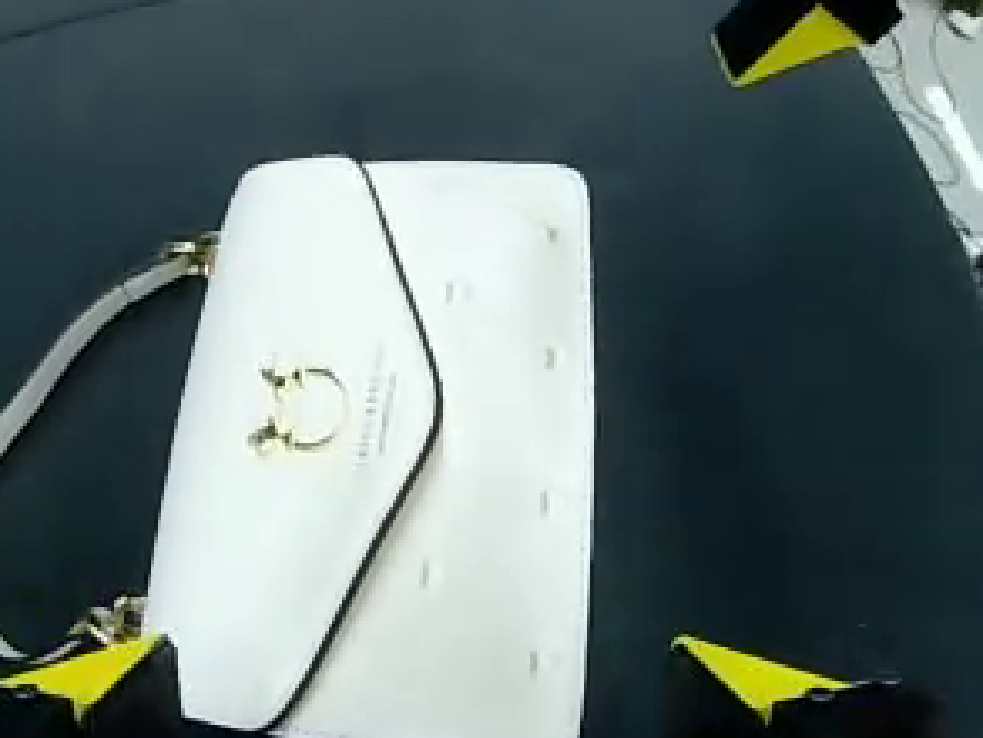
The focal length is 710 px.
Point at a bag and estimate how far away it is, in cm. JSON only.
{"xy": [370, 561], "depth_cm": 20.1}
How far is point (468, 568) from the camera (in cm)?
20.0
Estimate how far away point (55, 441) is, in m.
0.275
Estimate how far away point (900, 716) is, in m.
0.066
